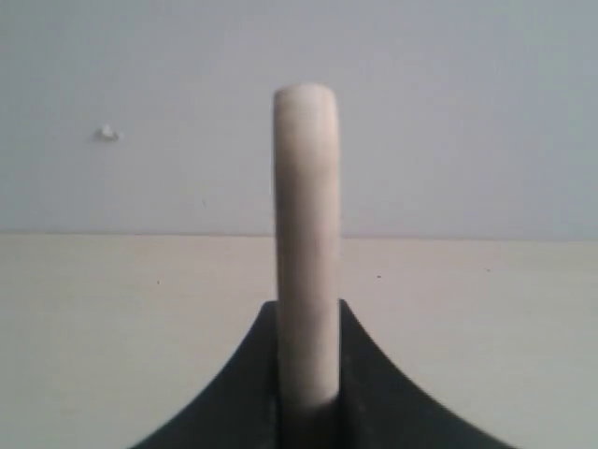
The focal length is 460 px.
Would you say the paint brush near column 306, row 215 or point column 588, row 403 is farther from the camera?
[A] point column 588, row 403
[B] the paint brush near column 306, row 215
[A] point column 588, row 403
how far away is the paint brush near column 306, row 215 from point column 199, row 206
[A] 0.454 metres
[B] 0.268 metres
[A] 0.454 metres
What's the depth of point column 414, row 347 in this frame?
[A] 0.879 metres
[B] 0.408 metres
[B] 0.408 metres
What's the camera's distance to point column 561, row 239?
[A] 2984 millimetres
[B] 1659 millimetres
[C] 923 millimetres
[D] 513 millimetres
[D] 513 millimetres
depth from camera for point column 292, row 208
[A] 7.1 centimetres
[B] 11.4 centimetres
[A] 7.1 centimetres
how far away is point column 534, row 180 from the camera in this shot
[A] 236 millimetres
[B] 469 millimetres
[B] 469 millimetres
